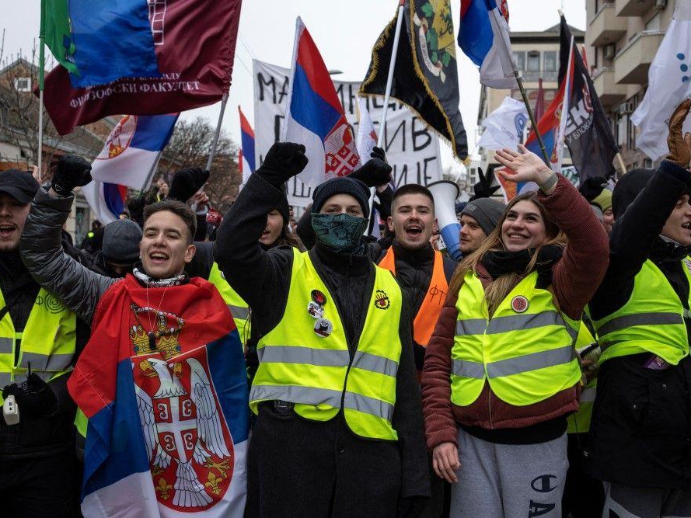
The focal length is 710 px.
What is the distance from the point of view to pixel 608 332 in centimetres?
332

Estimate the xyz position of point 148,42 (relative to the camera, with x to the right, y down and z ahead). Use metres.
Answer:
(-1.49, -1.64, 5.35)

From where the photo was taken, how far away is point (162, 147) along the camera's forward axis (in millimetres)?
5973

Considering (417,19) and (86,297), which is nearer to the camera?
(86,297)

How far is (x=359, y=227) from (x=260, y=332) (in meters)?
0.62

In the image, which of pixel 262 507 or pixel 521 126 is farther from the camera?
pixel 521 126

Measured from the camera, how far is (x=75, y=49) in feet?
17.0

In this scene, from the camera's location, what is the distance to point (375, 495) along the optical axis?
2797mm

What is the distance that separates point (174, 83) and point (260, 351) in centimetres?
315

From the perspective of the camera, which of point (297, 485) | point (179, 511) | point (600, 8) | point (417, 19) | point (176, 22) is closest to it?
point (297, 485)

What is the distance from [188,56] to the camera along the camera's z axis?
545 cm

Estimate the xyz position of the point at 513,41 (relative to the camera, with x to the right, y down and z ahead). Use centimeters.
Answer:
(1400, -1814, 5916)

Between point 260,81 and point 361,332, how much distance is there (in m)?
5.93

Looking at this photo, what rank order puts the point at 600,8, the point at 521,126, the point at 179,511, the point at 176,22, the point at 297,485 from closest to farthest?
the point at 297,485 < the point at 179,511 < the point at 176,22 < the point at 521,126 < the point at 600,8

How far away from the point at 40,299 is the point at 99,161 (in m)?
2.86

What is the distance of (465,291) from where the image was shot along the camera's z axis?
10.6ft

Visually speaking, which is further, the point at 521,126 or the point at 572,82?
the point at 521,126

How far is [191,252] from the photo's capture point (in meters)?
3.57

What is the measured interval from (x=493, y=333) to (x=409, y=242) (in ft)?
4.13

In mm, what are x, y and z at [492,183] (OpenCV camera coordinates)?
(1298, -666, 6268)

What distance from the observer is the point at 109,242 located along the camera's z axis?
4.31 m

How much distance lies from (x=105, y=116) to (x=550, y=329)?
392 centimetres

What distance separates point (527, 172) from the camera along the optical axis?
2.84 m
